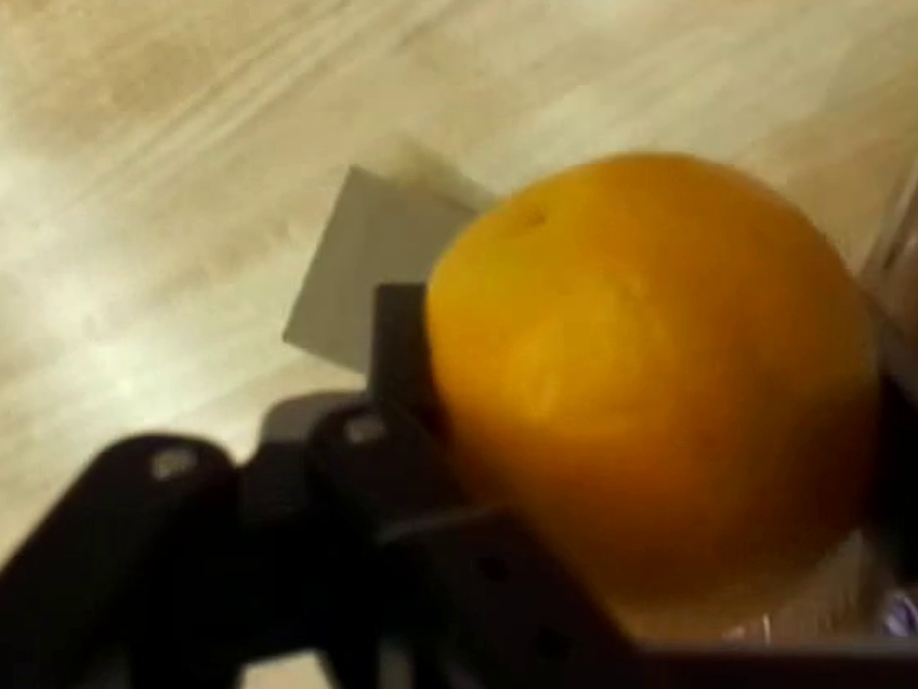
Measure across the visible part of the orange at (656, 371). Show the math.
Actual span ≈ 5.4 cm
Opposite edges: (489, 208), (838, 548)
Span in pixels = √((838 − 489)² + (548 − 208)²) = 487 px
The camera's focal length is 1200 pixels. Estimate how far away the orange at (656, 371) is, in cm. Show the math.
Distance = focal length × actual span / span in pixels = 1200 × 5.4 / 487 = 13.3 cm
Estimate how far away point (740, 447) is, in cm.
12.3
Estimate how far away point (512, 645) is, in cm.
8.5
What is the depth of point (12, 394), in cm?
30.6
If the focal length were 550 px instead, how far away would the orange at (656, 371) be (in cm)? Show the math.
Distance = focal length × actual span / span in pixels = 550 × 5.4 / 487 = 6.1 cm
